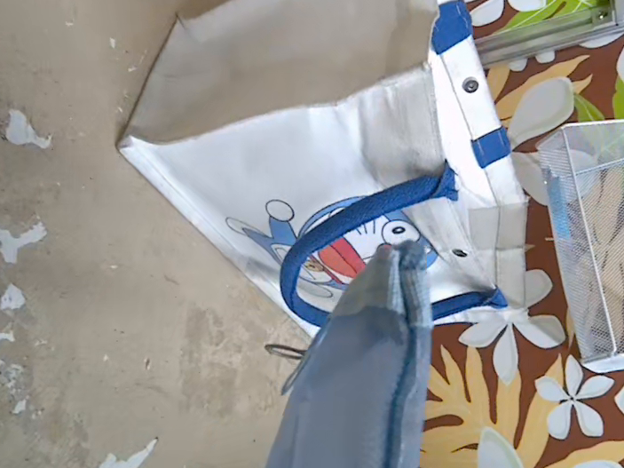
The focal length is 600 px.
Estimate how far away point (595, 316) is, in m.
0.689
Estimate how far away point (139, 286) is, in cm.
43.8
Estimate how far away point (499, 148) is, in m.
0.600
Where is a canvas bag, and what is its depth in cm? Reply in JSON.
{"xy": [317, 135], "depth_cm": 41.8}
